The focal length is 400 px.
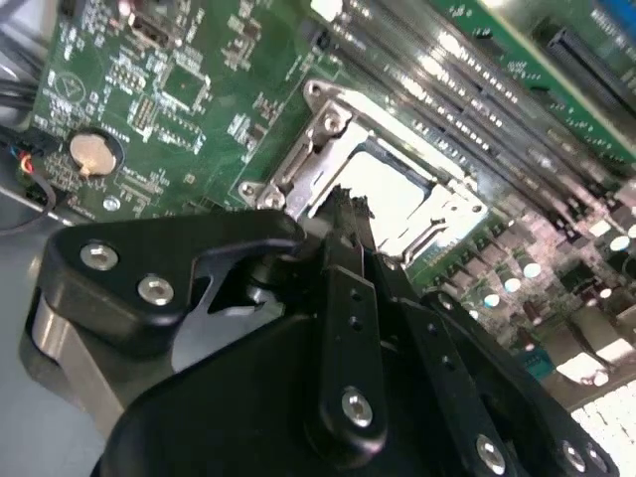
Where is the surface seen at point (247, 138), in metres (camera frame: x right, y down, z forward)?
(-0.030, -0.043, 0.173)

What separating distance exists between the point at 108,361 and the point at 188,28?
0.131 m

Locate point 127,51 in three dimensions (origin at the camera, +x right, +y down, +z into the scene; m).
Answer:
(-0.075, -0.074, 0.155)

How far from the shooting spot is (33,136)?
168 mm

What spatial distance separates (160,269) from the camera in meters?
0.075

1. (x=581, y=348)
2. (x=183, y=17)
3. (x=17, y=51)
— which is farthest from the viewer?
(x=581, y=348)

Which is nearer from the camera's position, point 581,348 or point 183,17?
point 183,17

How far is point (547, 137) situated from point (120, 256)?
0.555 ft

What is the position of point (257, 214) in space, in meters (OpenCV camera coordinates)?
(-0.016, -0.006, 0.107)

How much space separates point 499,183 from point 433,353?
0.401 feet

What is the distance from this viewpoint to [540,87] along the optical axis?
0.455ft

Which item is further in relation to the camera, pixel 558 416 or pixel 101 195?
pixel 101 195

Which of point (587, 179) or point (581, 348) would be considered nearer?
point (587, 179)

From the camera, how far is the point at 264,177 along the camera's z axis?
18.3 centimetres

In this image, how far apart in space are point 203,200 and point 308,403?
14.5 cm

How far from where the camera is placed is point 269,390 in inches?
2.62

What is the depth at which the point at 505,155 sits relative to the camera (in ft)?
0.562

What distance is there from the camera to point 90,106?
0.168m

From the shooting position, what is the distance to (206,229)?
0.092 m

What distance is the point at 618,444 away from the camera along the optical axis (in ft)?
0.630

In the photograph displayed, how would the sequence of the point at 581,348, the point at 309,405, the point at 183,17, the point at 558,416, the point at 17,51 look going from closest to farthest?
the point at 309,405
the point at 558,416
the point at 183,17
the point at 17,51
the point at 581,348

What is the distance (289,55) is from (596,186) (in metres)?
0.146

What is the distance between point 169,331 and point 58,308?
20 mm
